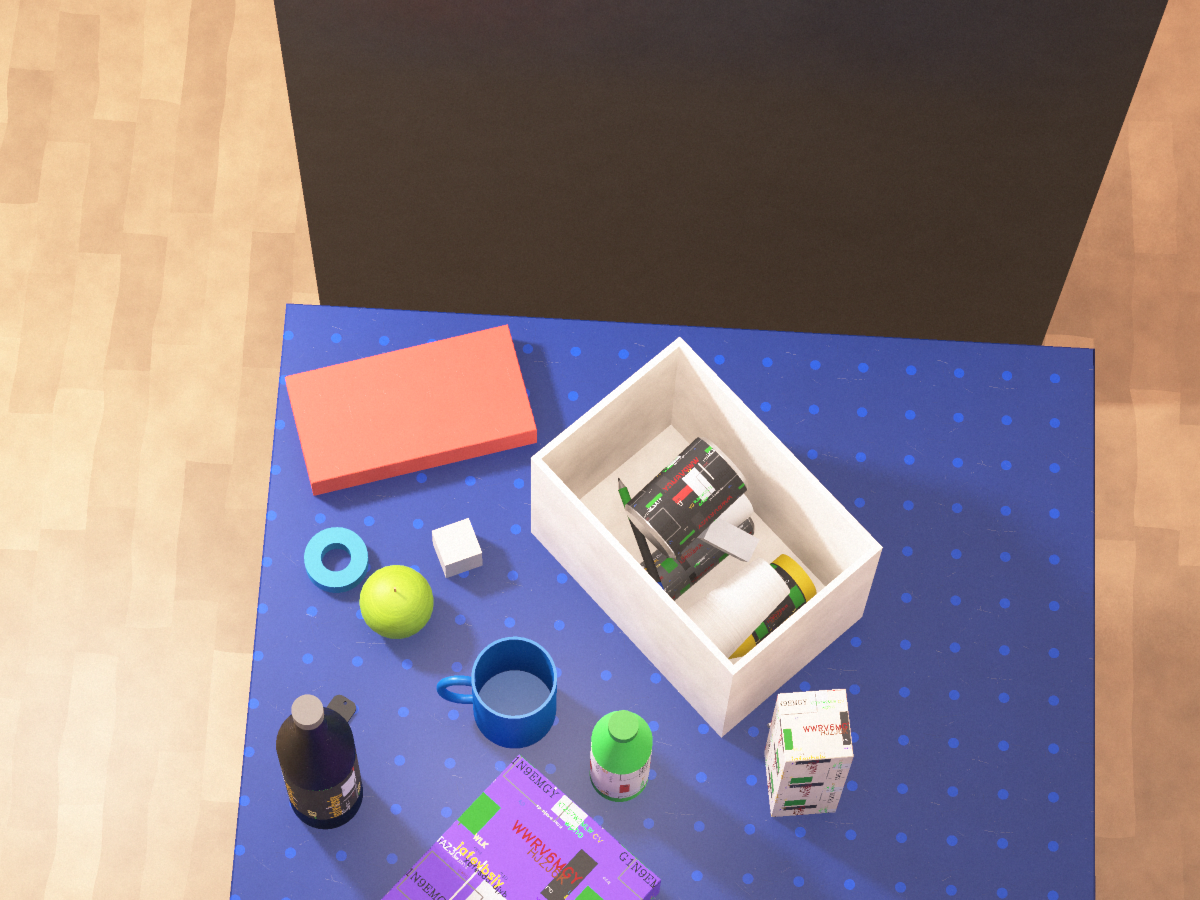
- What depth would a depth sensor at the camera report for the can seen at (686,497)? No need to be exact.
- Roughly 11 ft.
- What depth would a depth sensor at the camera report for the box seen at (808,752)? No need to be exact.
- Roughly 10 ft.
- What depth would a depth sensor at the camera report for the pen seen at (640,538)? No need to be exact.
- Roughly 11 ft.
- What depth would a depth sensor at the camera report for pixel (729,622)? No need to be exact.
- Roughly 11 ft.
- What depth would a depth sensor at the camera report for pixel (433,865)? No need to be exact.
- Roughly 11 ft.
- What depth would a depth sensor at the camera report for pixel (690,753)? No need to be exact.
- Roughly 11 ft.
